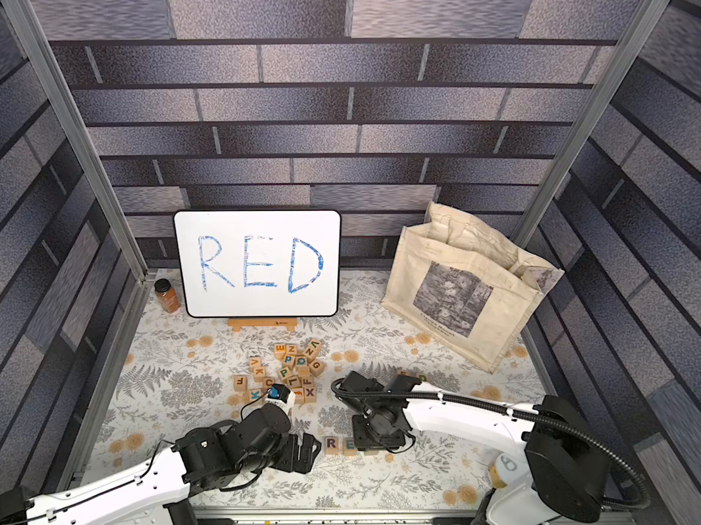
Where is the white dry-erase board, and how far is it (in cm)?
(236, 263), 98.4 cm
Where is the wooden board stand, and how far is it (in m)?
(291, 324), 1.058 m
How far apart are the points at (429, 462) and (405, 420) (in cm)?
33.6
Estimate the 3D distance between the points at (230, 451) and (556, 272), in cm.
76.5
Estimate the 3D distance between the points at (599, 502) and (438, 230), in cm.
70.9
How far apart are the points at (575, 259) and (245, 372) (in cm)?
88.2
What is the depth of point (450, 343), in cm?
106.0
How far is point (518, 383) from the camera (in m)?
0.983
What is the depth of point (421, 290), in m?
0.996
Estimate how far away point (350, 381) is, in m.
0.697
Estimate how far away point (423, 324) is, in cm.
107.5
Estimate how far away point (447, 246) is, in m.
0.894
